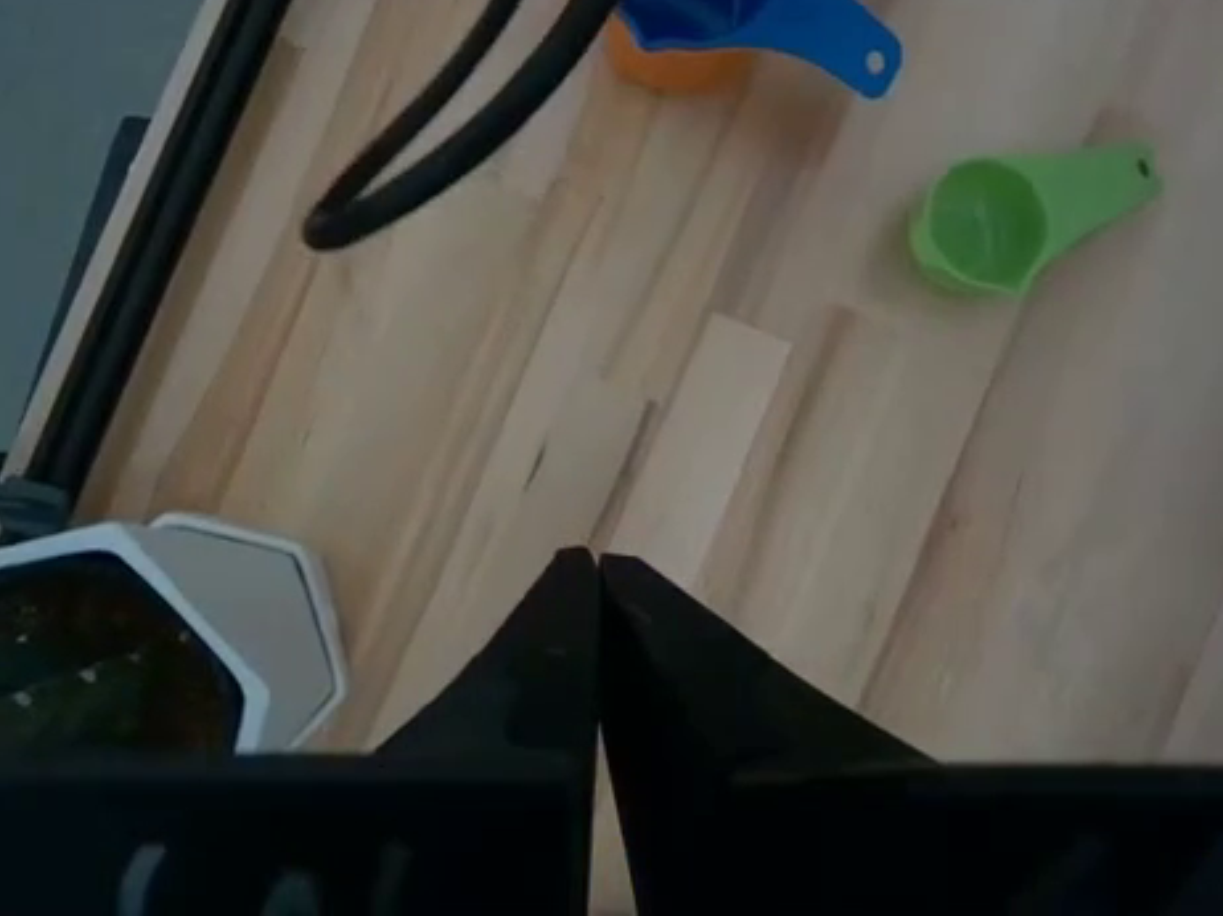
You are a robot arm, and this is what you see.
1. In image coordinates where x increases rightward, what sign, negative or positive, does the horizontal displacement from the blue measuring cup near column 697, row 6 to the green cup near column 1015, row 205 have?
Positive
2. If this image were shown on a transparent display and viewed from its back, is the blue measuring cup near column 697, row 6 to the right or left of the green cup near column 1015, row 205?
Right
